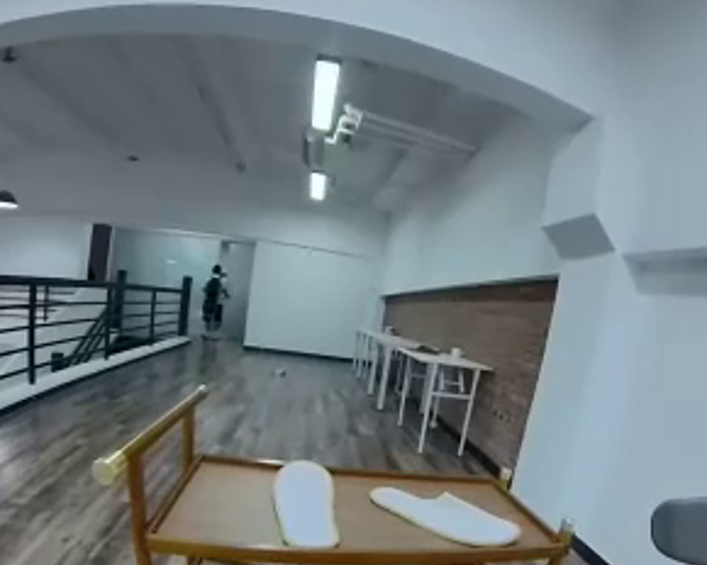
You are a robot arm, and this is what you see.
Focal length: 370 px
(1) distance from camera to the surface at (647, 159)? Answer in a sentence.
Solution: The distance from the camera to the surface at (647, 159) is 1442 mm.
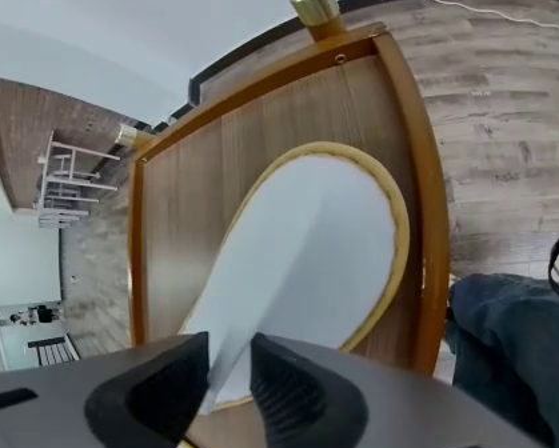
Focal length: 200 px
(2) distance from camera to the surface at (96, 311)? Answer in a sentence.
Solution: The distance from the camera to the surface at (96, 311) is 1833 mm.
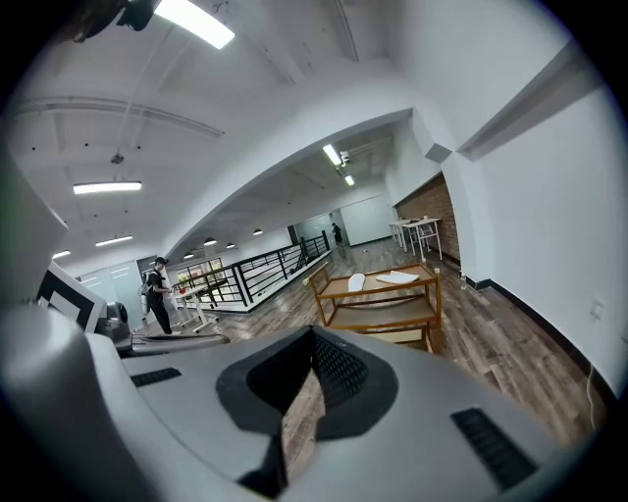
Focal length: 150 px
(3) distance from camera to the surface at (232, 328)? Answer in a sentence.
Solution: The distance from the camera to the surface at (232, 328) is 2106 mm.
